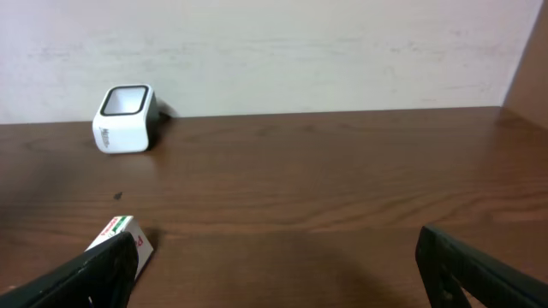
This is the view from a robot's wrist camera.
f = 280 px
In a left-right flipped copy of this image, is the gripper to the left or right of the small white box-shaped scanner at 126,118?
left

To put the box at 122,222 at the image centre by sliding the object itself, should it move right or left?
right

